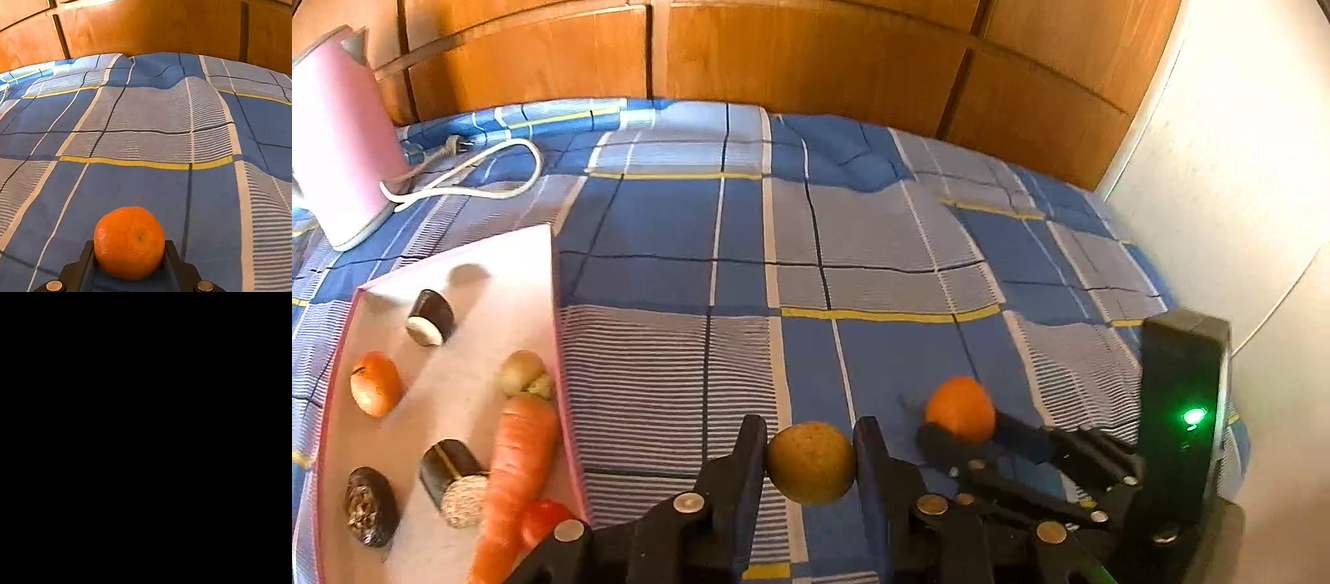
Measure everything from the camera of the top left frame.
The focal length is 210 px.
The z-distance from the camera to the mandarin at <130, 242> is 9.4cm.
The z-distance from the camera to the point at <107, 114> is 25.3cm.
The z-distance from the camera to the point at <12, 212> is 14.5cm.
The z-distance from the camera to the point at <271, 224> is 11.5cm.
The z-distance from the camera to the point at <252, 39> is 35.8cm.
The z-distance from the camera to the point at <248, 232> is 11.7cm.
